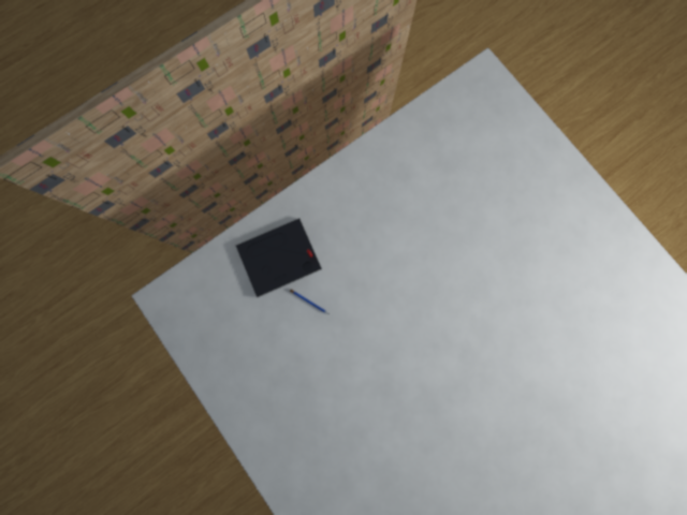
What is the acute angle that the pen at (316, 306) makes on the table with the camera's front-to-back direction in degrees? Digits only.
59
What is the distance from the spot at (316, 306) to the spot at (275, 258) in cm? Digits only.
14
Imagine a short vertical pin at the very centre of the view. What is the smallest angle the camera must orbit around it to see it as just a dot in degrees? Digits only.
8
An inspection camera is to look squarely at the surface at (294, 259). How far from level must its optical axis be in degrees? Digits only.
90
